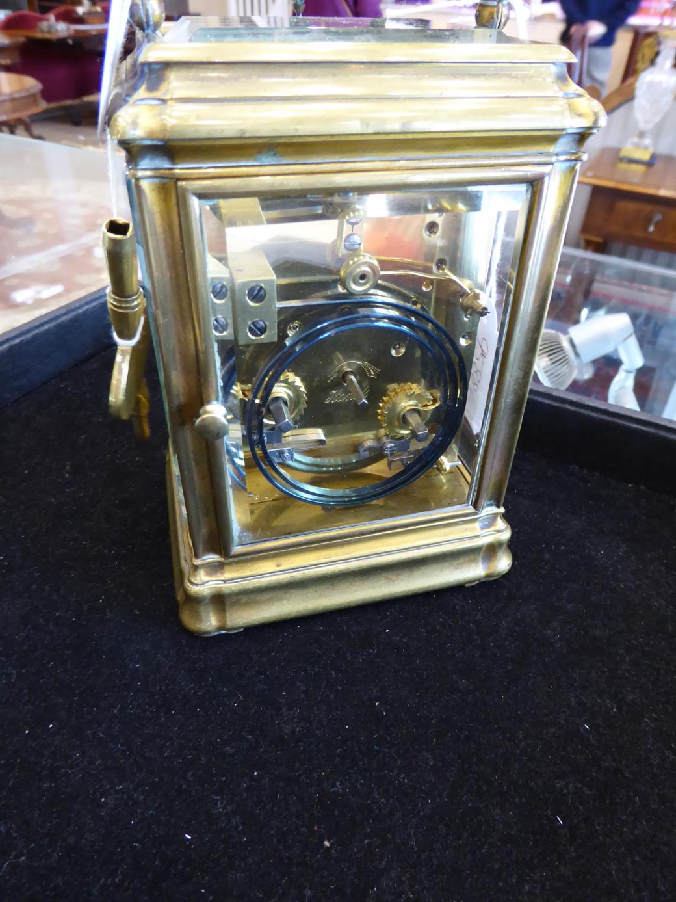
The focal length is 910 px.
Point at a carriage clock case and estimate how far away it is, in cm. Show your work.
Pixel: (342, 297)
Edges: (305, 612), (368, 21)
Apparent size = √((368 − 305)² + (612 − 21)²) = 594 px
Real size ≈ 14.2 cm
Depth = focal length × real size / apparent size = 910 × 14.2 / 594 = 21.8 cm
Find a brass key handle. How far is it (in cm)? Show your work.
Pixel: (126, 328)
Edges: (119, 219), (137, 437)
Apparent size = √((137 − 119)² + (437 − 219)²) = 219 px
Real size ≈ 5.8 cm
Depth = focal length × real size / apparent size = 910 × 5.8 / 219 = 24.1 cm
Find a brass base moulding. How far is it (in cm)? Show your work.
Pixel: (331, 568)
Edges: (175, 586), (507, 548)
Apparent size = √((507 − 175)² + (586 − 548)²) = 334 px
Real size ≈ 9.4 cm
Depth = focal length × real size / apparent size = 910 × 9.4 / 334 = 25.6 cm
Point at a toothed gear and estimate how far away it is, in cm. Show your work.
Pixel: (403, 404)
Edges: (380, 423), (427, 391)
Apparent size = √((427 − 380)² + (423 − 391)²) = 57 px
Real size ≈ 1.5 cm
Depth = focal length × real size / apparent size = 910 × 1.5 / 57 = 23.9 cm
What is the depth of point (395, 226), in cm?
22.0
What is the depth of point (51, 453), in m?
0.321
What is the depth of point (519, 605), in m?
0.269
